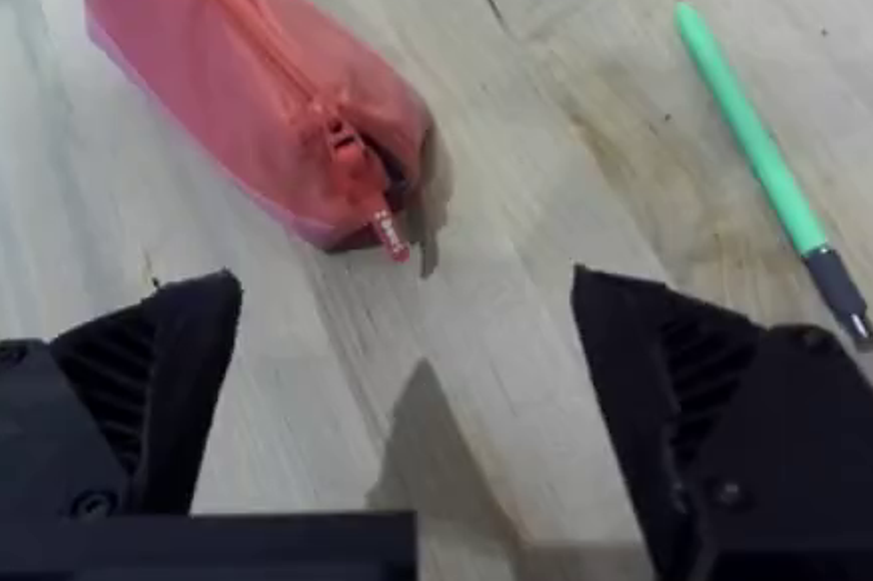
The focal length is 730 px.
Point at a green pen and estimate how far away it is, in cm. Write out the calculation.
Position in the image: (800, 220)
Endpoints: (678, 5), (871, 347)
Size in the image = √((871 − 678)² + (347 − 5)²) = 393 px
Actual size ≈ 14.8 cm
Depth = focal length × actual size ÷ size in the image = 730 × 14.8 ÷ 393 = 27.5 cm
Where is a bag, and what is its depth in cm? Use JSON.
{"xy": [298, 108], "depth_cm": 26.2}
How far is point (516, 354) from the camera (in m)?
0.290
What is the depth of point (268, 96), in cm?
26.9
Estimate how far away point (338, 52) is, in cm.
28.4
